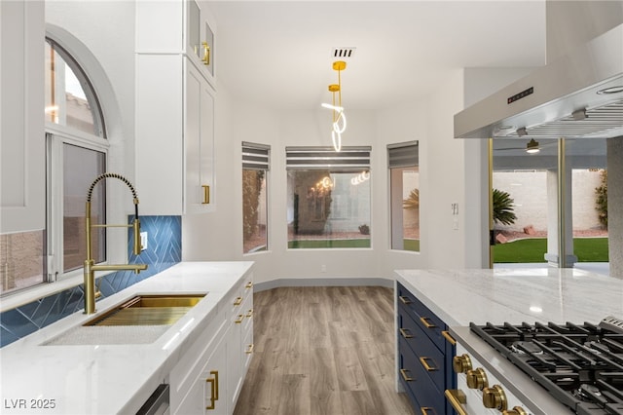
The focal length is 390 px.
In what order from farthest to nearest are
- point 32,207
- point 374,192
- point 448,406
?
point 374,192, point 448,406, point 32,207

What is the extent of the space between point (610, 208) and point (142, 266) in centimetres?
317

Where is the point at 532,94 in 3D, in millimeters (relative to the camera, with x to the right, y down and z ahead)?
(752, -382, 1335)

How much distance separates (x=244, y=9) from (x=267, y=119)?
302cm

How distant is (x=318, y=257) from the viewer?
6.28 meters

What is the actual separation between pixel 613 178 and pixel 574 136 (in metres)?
1.31

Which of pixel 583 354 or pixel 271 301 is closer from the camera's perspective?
pixel 583 354

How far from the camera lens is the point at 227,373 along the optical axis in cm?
212

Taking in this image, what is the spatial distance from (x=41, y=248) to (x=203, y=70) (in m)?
1.56

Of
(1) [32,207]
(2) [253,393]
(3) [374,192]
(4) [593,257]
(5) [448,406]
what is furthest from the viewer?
(3) [374,192]

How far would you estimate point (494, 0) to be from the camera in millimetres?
2953

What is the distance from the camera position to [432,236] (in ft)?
17.5

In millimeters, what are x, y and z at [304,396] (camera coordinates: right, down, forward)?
(-51, 1307, 2729)

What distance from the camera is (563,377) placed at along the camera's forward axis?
924mm

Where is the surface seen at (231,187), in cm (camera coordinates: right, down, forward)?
(-110, -27, 539)

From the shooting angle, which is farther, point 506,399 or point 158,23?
point 158,23

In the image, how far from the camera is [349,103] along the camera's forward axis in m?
5.82

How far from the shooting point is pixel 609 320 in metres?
1.37

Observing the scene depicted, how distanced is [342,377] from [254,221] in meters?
3.37

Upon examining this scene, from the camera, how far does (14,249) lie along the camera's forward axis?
5.20 ft

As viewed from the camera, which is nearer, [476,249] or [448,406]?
[448,406]

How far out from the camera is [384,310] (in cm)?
487

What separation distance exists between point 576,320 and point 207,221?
11.7 ft
